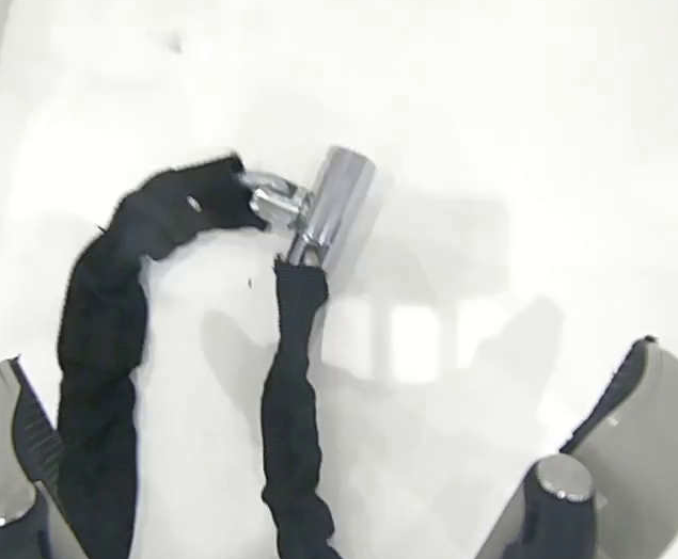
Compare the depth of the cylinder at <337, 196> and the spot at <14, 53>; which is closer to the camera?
The cylinder at <337, 196>.

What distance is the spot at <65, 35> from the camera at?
230mm.

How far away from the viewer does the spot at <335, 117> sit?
209mm.

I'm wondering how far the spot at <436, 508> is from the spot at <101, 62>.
238mm.

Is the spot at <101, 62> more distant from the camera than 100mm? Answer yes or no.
Yes.

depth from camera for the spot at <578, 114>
193mm.

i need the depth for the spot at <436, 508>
198mm.

